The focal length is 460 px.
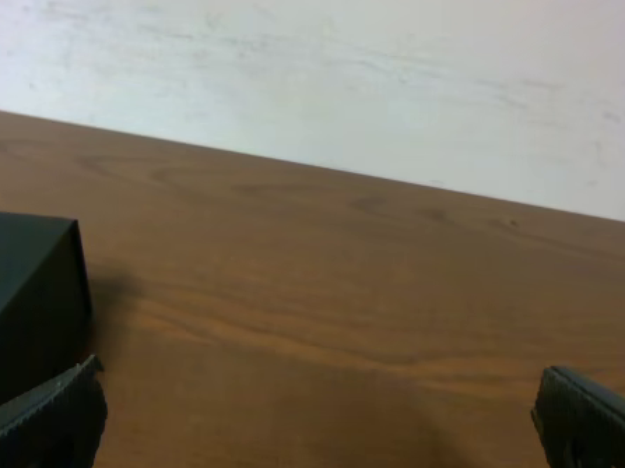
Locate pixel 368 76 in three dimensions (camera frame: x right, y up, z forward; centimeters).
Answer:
(6.7, 18.9, 54.2)

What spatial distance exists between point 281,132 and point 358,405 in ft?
1.28

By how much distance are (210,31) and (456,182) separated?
1.182 feet

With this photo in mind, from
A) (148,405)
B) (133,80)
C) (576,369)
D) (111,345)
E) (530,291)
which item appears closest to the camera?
(148,405)

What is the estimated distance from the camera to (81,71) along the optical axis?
589mm

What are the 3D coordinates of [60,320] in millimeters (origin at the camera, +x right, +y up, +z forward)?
(-158, -54, 283)

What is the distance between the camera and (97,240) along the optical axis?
0.41 metres

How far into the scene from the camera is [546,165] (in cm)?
57.0

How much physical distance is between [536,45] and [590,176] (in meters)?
0.18

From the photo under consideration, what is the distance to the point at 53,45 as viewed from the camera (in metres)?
0.58

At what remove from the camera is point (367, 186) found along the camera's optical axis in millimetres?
579

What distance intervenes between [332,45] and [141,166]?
0.27 meters

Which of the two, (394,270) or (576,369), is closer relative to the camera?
(576,369)

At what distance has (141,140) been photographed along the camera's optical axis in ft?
2.00

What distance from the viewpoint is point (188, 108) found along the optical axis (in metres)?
0.59

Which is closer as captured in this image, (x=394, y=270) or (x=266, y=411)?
(x=266, y=411)

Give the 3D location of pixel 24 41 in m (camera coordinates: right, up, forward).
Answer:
(-0.368, 0.247, 0.580)

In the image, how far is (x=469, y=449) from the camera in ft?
0.91

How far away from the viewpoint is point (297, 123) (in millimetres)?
583

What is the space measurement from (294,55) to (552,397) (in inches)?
20.39

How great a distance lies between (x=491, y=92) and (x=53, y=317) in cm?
50.2

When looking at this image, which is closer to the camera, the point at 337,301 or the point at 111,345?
the point at 111,345

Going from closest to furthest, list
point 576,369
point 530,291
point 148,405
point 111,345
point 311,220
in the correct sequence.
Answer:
point 148,405
point 111,345
point 576,369
point 530,291
point 311,220
